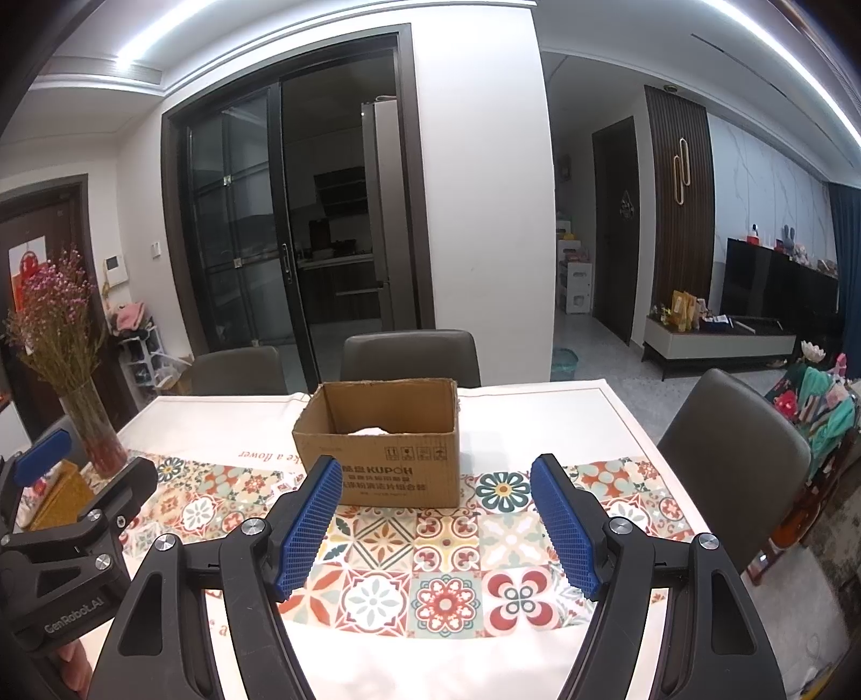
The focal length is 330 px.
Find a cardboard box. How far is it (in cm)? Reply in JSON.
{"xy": [384, 461], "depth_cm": 43.6}
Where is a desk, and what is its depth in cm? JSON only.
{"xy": [177, 418], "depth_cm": 75.6}
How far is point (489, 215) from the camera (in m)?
1.361
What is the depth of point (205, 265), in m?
1.599
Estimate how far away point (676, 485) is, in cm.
43.6
